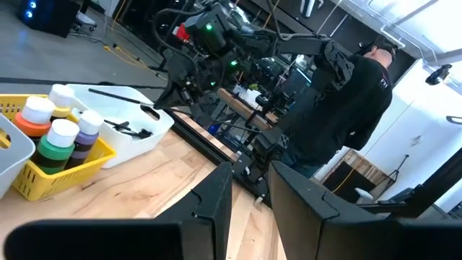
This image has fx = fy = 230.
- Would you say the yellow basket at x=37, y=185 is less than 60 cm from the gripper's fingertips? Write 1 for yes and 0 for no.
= 1
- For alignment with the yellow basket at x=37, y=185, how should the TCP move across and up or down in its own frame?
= left: 22.9 cm / down: 8.9 cm
